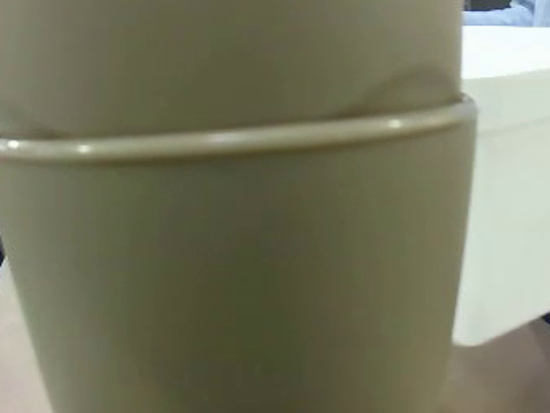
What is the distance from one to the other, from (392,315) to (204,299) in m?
0.023

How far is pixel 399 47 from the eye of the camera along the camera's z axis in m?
0.060

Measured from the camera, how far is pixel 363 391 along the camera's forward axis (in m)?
0.071

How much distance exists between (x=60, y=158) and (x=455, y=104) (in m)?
0.046

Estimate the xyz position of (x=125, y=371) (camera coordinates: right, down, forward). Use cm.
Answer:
(-1.8, 2.0, 6.7)

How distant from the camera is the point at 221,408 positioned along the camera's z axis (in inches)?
2.65

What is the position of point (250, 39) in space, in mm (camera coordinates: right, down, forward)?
(-2, -16, 55)

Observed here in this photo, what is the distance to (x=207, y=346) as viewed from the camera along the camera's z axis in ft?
0.210

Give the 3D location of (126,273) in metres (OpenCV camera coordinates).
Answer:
(-0.016, 0.007, 0.061)

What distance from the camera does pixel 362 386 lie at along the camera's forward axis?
0.070 meters

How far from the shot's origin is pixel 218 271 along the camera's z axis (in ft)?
0.199

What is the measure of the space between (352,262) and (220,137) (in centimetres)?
2.0

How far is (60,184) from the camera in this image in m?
0.059

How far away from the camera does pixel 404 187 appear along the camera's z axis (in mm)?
63

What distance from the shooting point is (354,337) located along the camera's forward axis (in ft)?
0.219

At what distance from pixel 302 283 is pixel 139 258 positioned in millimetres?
17
